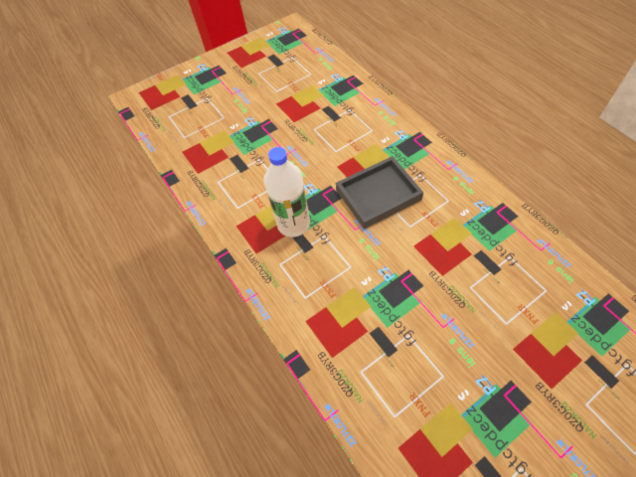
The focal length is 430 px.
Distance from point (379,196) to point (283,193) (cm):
24.3 centimeters
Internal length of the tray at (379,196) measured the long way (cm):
12.8 centimeters
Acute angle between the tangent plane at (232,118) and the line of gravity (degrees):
90 deg
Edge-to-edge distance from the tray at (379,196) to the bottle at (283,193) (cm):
8.3 centimeters
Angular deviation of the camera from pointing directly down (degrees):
31 deg
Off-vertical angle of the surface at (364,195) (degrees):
90 deg
